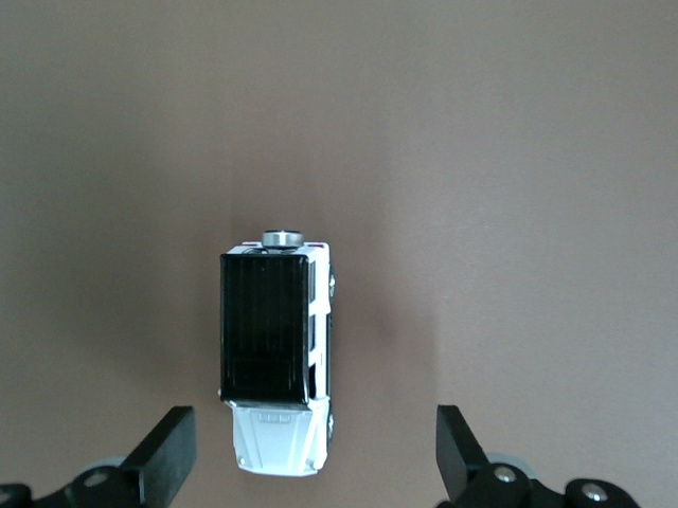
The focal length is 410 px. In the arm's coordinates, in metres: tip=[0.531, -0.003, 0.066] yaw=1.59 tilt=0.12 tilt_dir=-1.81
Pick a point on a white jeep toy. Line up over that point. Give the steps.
White jeep toy: at (274, 360)
Spot straight below the gripper: (339, 359)
Offset right in the image ~ -0.024 m
Offset up in the image ~ 0.014 m
Image right, in the arm's axes = (cos(yaw), sin(yaw)) = (cos(1.59), sin(1.59)) = (-0.019, 1.000)
Image up, in the arm's axes = (-sin(yaw), cos(yaw)) = (-1.000, -0.019)
Move = offset right * image right + offset up * image up = -0.024 * (-0.019, 1.000) + 0.014 * (-1.000, -0.019) = (-0.014, -0.024) m
New position = tip + move = (0.531, -0.003) + (-0.014, -0.024) = (0.517, -0.027) m
Length of the move = sqrt((-0.014)**2 + (-0.024)**2) = 0.028 m
Already lined up (within 0.02 m)? 0.028 >= 0.02, so no
